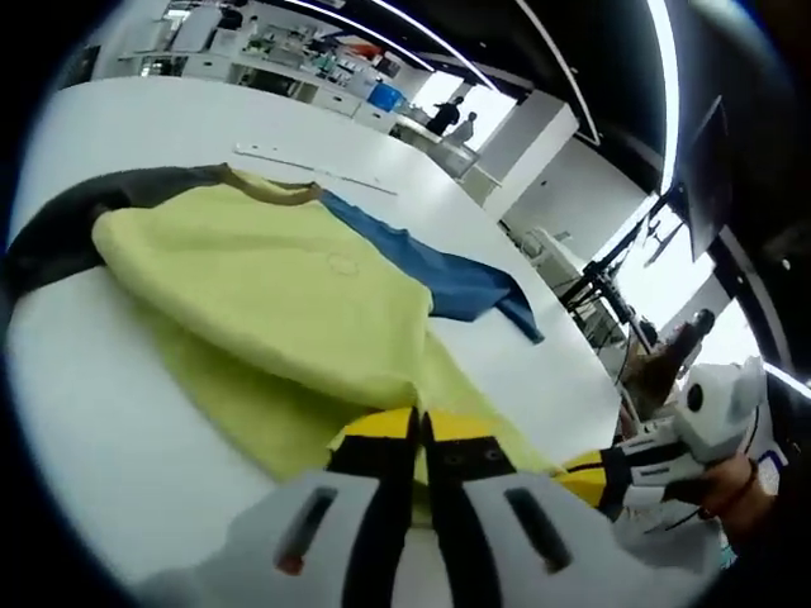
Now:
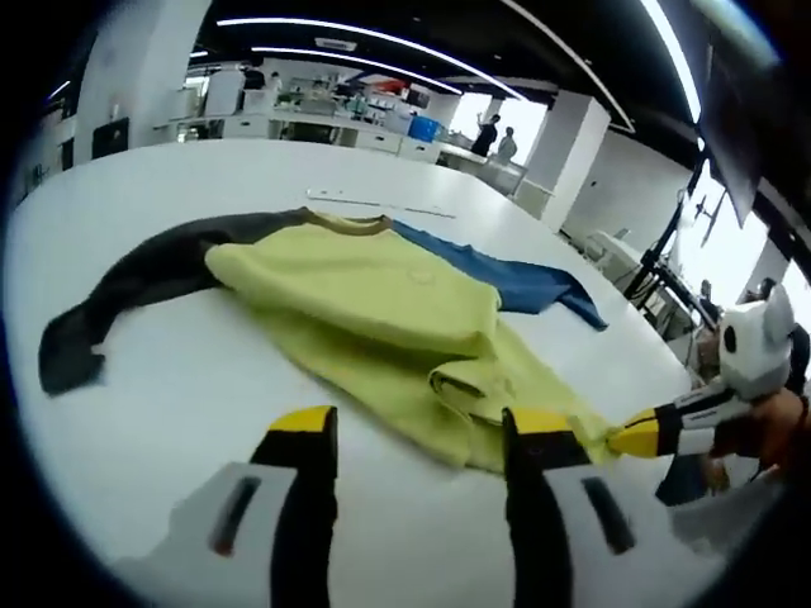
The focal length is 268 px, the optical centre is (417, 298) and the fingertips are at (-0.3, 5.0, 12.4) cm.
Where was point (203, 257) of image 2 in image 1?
[91, 227]
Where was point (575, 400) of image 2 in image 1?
[507, 430]
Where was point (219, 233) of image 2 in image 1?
[120, 193]
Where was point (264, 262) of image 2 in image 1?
[156, 237]
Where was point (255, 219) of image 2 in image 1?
[164, 175]
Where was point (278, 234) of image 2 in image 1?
[184, 197]
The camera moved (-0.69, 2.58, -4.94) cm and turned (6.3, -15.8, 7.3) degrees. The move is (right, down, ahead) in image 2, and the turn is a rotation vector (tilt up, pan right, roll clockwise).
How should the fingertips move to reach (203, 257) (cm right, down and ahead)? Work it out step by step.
In image 1: (91, 227)
Lens distortion: too large to triangulate
Depth by eye ≈ 18.9 cm
Right of the camera ≈ -20.0 cm
Down from the camera ≈ -3.8 cm
From the fingertips = (right, down, depth) - fingertips = (-20.0, -3.8, 18.9) - (-0.3, 5.0, 12.4) = (-19.7, -8.8, 6.5) cm
Between the fingers? no
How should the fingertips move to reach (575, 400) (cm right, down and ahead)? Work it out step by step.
In image 1: (507, 430)
Lens distortion: noticeable, but triangulation still works here
Without the rotation = (507, 430) rotated by (-6.3, 15.8, -7.3) degrees = (634, 474)
Parallax in y = 474 - 400 = 74 px
Pixels from centre = 474 - 298 = 176 px
Depth = (focal length · move down - pixels from centre · move ahead) / parallax = (268 · 2.58 - 176 · (-4.94)) / 74 = (691.44 - (-869.44)) / 74 = 1560.88 / 74 = 21.1 cm
Right of the camera ≈ 15.3 cm
Down from the camera ≈ 9.9 cm
From the fingertips = (right, down, depth) - fingertips = (15.3, 9.9, 21.1) - (-0.3, 5.0, 12.4) = (15.6, 4.9, 8.7) cm
Between the fingers? no
